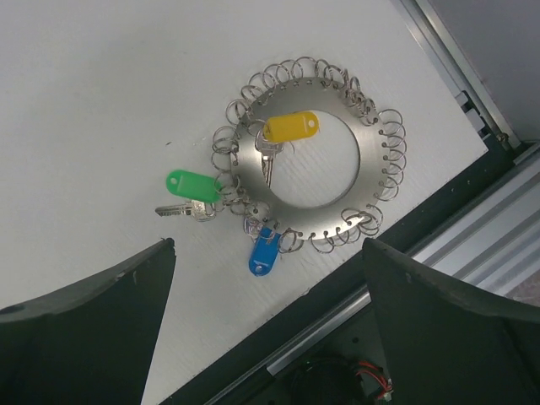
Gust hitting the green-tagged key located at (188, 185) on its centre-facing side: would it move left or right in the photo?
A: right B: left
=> B: left
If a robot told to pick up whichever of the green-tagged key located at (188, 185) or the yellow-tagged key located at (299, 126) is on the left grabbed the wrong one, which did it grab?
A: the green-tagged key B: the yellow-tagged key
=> B: the yellow-tagged key
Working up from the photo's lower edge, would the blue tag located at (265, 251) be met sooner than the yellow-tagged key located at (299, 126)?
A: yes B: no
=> A: yes
